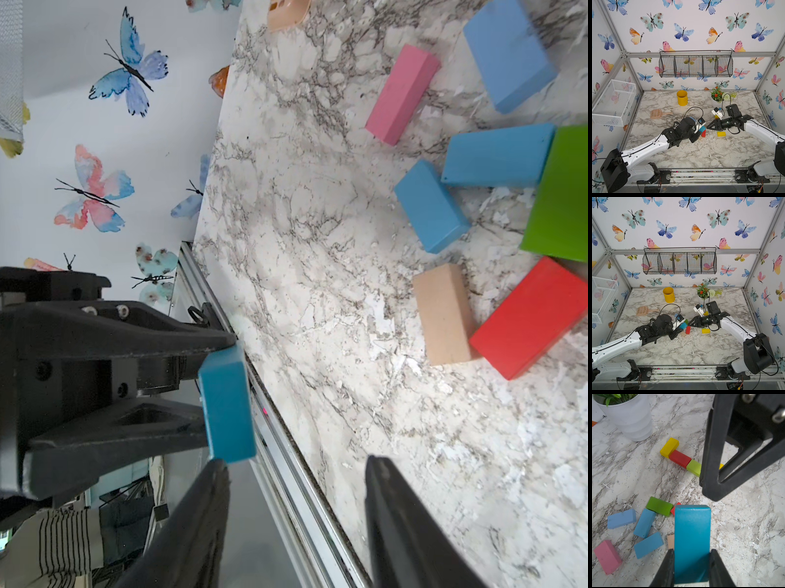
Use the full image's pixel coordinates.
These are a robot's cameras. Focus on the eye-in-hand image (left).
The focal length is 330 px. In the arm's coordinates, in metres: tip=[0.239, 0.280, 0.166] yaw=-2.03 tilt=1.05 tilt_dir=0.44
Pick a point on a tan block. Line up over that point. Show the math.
Tan block: pixel (446, 313)
Going straight down, the gripper lands at: (520, 406)
Gap right in the picture ≈ -0.034 m
Gap up in the picture ≈ 0.051 m
Picture right, in the arm's axes = (cos(yaw), sin(yaw)) = (cos(-2.03), sin(-2.03)) = (-0.443, -0.896)
Picture up, in the arm's axes = (-sin(yaw), cos(yaw)) = (0.896, -0.443)
Move = gap right × picture right + gap up × picture up = -0.034 × (-0.443, -0.896) + 0.051 × (0.896, -0.443) = (0.061, 0.008) m
New position = tip + move = (0.239, 0.280) + (0.061, 0.008) = (0.300, 0.288) m
Length of the move = √(0.061² + 0.008²) = 0.062 m
Already lined up (within 0.02 m)? 0.062 ≥ 0.02, so no
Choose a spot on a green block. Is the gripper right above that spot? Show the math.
Green block: pixel (580, 191)
Going straight down, the gripper lands at: (520, 406)
Gap right in the picture ≈ 0.038 m
Gap up in the picture ≈ 0.104 m
Picture right, in the arm's axes = (cos(yaw), sin(yaw)) = (cos(-2.03), sin(-2.03)) = (-0.443, -0.896)
Picture up, in the arm's axes = (-sin(yaw), cos(yaw)) = (0.896, -0.443)
Move = gap right × picture right + gap up × picture up = 0.038 × (-0.443, -0.896) + 0.104 × (0.896, -0.443) = (0.076, -0.080) m
New position = tip + move = (0.239, 0.280) + (0.076, -0.080) = (0.315, 0.200) m
Length of the move = √(0.076² + (-0.080)²) = 0.110 m
Lined up (within 0.02 m)? 0.110 ≥ 0.02, so no
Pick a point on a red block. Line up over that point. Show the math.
Red block: pixel (537, 317)
Going straight down, the gripper lands at: (520, 406)
Gap right in the picture ≈ 0.016 m
Gap up in the picture ≈ 0.047 m
Picture right, in the arm's axes = (cos(yaw), sin(yaw)) = (cos(-2.03), sin(-2.03)) = (-0.443, -0.896)
Picture up, in the arm's axes = (-sin(yaw), cos(yaw)) = (0.896, -0.443)
Move = gap right × picture right + gap up × picture up = 0.016 × (-0.443, -0.896) + 0.047 × (0.896, -0.443) = (0.035, -0.035) m
New position = tip + move = (0.239, 0.280) + (0.035, -0.035) = (0.274, 0.245) m
Length of the move = √(0.035² + (-0.035)²) = 0.049 m
Already lined up (within 0.02 m)? 0.049 ≥ 0.02, so no
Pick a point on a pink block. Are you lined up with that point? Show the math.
Pink block: pixel (400, 95)
Going straight down, the gripper lands at: (520, 406)
Gap right in the picture ≈ -0.060 m
Gap up in the picture ≈ 0.205 m
Picture right, in the arm's axes = (cos(yaw), sin(yaw)) = (cos(-2.03), sin(-2.03)) = (-0.443, -0.896)
Picture up, in the arm's axes = (-sin(yaw), cos(yaw)) = (0.896, -0.443)
Move = gap right × picture right + gap up × picture up = -0.060 × (-0.443, -0.896) + 0.205 × (0.896, -0.443) = (0.210, -0.037) m
New position = tip + move = (0.239, 0.280) + (0.210, -0.037) = (0.449, 0.243) m
Length of the move = √(0.210² + (-0.037)²) = 0.213 m
Lined up (within 0.02 m)? 0.213 ≥ 0.02, so no
